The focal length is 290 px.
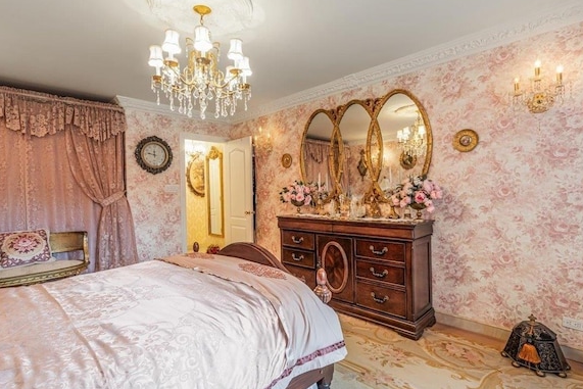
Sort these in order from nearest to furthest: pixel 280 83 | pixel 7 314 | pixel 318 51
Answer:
pixel 7 314 < pixel 318 51 < pixel 280 83

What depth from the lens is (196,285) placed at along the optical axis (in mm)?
1697

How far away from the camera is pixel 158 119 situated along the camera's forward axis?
426 centimetres

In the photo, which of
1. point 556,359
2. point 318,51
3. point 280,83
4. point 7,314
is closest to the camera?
point 7,314

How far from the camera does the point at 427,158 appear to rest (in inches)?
114

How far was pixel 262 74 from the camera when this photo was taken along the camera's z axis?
3.22 metres

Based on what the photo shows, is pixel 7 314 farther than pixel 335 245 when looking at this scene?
No

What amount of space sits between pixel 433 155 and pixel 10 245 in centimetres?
443

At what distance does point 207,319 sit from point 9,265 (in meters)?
3.07

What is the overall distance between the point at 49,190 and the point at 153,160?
1224 mm

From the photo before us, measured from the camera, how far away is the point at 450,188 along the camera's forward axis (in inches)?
109

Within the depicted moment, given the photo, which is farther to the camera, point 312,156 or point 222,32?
point 312,156

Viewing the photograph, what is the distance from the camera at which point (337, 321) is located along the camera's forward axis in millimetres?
1727

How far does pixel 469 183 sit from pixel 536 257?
77cm

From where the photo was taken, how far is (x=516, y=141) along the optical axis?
2.42m

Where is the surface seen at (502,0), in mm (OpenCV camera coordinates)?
(1490, -1368, 2053)

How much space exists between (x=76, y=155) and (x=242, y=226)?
2321 mm

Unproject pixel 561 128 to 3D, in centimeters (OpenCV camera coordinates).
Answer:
(205, -51, 222)

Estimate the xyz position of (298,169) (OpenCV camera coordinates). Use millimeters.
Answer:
(99, -338, 4009)

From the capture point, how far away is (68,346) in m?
1.10

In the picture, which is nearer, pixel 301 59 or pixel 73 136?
pixel 301 59

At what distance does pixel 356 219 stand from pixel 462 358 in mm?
1421

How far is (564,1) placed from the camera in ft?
6.87
